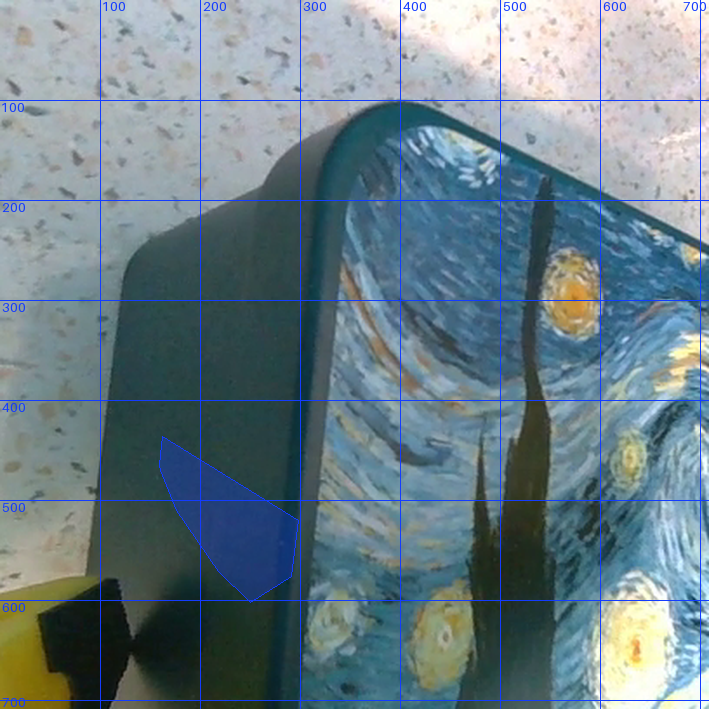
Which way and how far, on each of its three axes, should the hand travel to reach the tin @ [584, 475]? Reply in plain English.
Using the gripper's own axes, the move from the fingertips to the tin @ [584, 475] is 18 mm to the right, 16 mm up and 11 mm forward.
